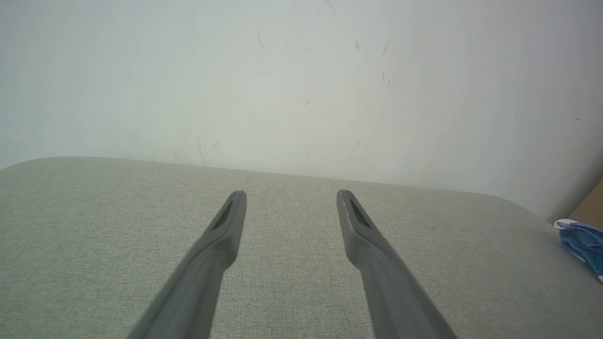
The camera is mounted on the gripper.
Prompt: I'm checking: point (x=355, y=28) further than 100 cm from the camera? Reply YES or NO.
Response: NO

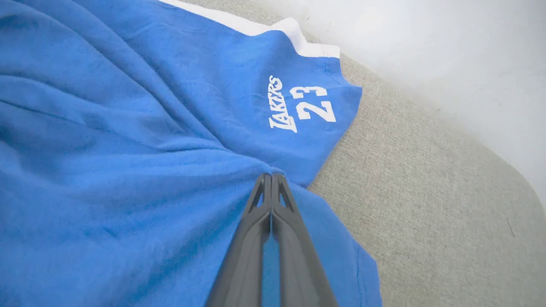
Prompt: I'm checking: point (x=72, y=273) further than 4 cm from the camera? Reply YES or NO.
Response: YES

